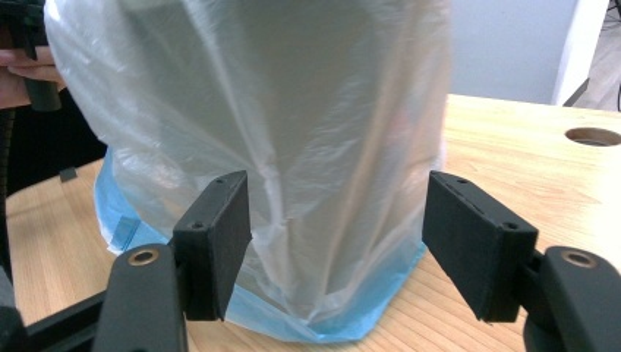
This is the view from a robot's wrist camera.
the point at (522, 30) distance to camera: 56.5 inches
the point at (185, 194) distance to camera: 5.6 inches
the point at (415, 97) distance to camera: 6.2 inches
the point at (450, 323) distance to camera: 7.5 inches
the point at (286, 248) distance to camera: 6.2 inches
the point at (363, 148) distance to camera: 5.6 inches
